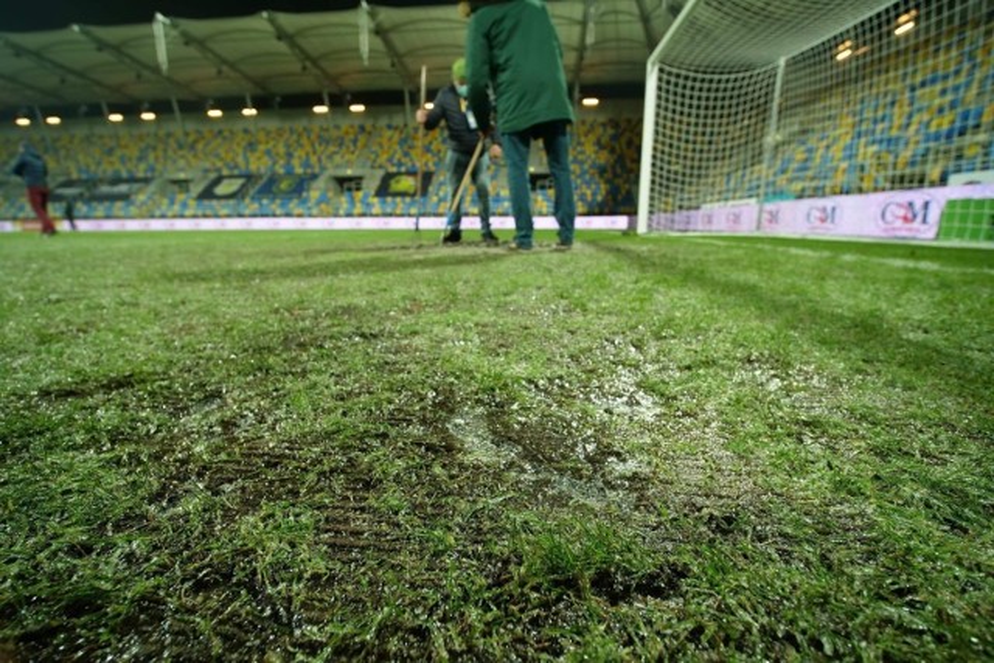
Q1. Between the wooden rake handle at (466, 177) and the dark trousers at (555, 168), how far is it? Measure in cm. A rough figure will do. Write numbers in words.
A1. One hundred fifty-two centimetres

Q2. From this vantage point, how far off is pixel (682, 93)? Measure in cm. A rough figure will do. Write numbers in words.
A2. Seven hundred sixty-seven centimetres

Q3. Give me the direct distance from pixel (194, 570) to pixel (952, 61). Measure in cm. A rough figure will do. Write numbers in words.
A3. Nine hundred thirty-one centimetres

